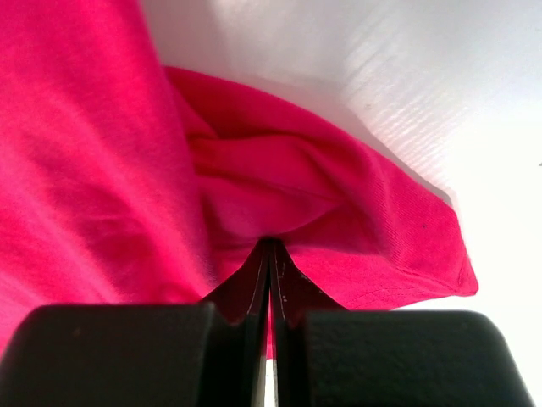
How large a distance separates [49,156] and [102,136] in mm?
26

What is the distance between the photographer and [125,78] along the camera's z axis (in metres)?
0.096

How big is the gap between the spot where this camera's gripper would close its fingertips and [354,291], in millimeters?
47

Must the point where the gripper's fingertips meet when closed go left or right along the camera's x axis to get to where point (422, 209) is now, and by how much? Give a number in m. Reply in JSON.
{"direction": "right", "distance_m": 0.057}

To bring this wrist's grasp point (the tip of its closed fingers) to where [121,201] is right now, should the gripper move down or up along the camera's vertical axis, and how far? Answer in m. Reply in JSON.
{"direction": "up", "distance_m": 0.020}

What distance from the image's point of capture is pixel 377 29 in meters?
0.091

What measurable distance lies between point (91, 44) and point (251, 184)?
2.46 inches

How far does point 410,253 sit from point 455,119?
0.169 feet

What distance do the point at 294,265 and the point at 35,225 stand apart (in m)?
0.115

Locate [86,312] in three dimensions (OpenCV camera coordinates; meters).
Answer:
(-0.019, 0.011, 0.033)

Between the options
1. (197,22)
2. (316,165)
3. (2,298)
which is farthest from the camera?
(2,298)

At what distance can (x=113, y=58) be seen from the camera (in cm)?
9.3

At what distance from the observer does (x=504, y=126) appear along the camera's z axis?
109 millimetres

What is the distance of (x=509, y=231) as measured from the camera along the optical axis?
0.142 m

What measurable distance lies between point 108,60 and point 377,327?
10.0cm

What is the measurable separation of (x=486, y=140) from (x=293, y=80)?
0.070 meters

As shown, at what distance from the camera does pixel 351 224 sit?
0.417 feet

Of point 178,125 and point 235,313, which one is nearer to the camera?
point 235,313

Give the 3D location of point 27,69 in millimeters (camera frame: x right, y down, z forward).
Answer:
(-73, -41, 97)

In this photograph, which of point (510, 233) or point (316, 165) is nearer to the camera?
point (316, 165)

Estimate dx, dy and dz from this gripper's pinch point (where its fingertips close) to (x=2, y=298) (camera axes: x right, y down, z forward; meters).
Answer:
(-0.146, 0.032, 0.029)

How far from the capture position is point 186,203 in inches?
4.68

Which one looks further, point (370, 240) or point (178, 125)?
point (370, 240)

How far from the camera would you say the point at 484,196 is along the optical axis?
0.129 m

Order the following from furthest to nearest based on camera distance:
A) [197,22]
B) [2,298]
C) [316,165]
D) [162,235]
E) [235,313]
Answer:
[2,298]
[162,235]
[316,165]
[197,22]
[235,313]

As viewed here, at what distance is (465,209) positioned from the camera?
0.440 feet

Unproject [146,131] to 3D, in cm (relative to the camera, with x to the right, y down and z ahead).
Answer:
(-4.0, -2.4, 10.4)
